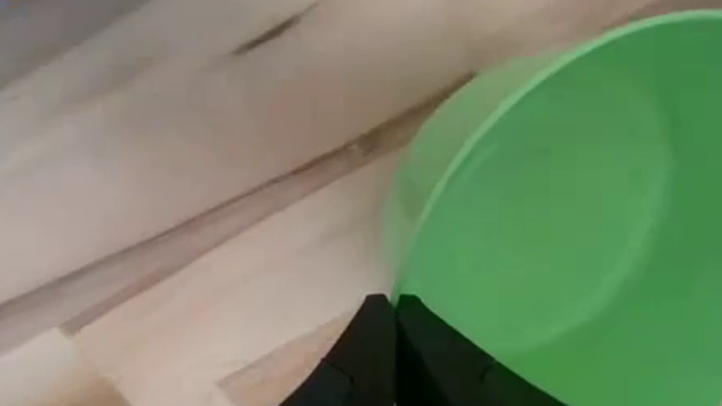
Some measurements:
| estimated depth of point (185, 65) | 5.4 inches |
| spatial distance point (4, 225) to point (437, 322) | 4.9 inches |
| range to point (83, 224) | 5.7 inches |
